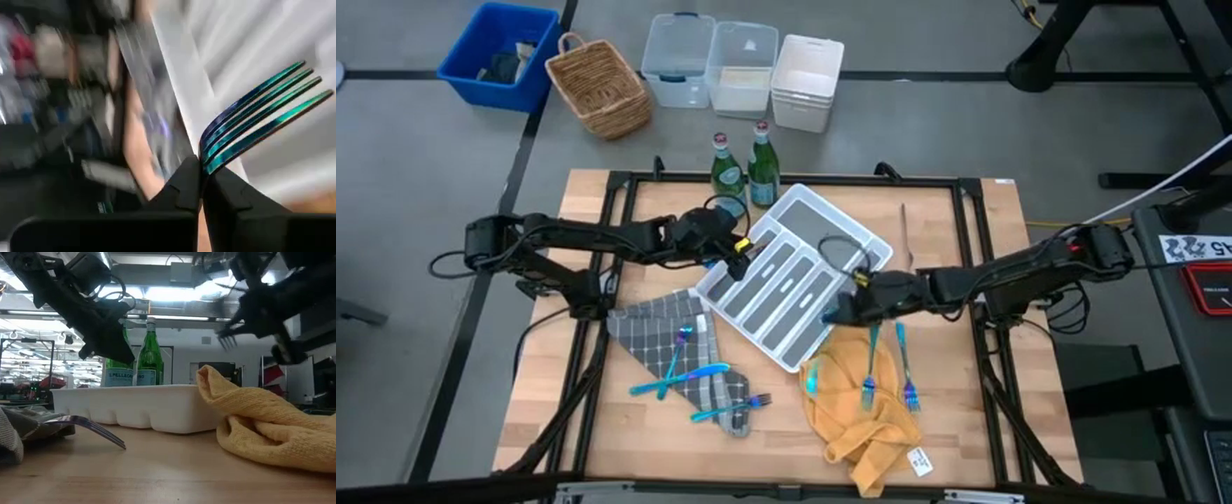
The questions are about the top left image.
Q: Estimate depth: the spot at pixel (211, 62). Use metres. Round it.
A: It's about 0.31 metres away.
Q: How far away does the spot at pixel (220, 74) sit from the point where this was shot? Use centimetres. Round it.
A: Roughly 30 centimetres from the viewpoint.
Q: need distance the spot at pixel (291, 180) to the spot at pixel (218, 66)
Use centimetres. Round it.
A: Roughly 16 centimetres.
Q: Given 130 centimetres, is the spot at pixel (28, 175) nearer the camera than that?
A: Yes
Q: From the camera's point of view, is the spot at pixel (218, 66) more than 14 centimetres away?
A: Yes
